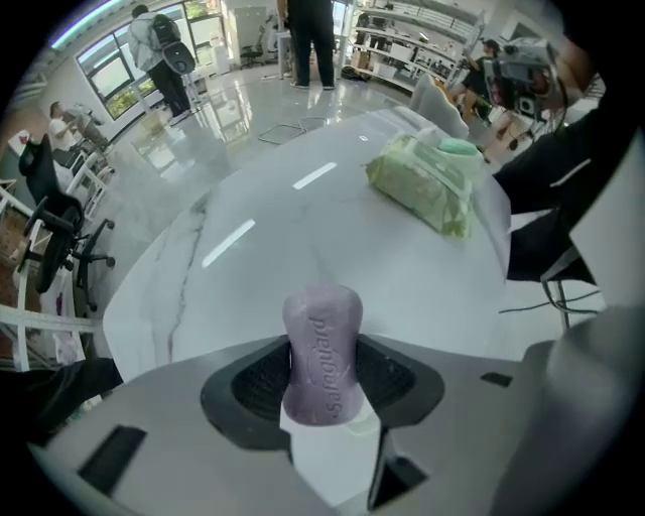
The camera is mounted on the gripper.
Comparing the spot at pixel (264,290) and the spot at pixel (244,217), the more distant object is the spot at pixel (244,217).
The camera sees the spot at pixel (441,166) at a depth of 15.2 cm.
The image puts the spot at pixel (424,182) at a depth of 16.0 cm.
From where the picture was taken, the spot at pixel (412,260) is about 18.7 cm away.
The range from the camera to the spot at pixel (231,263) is 16.7 cm.
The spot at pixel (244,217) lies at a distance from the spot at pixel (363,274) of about 17.0 cm.
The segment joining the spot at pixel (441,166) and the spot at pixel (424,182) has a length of 4.0 cm.
